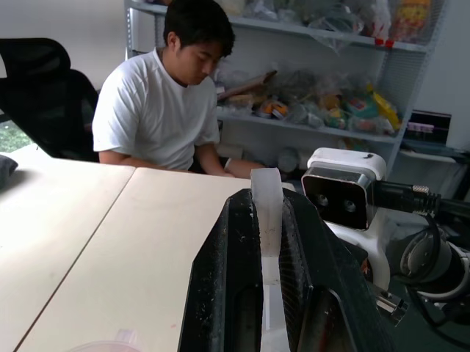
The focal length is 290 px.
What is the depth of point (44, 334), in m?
0.302
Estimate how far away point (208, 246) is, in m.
0.070
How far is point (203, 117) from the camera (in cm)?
108.1
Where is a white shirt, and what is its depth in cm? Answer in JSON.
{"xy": [150, 119], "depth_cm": 94.7}
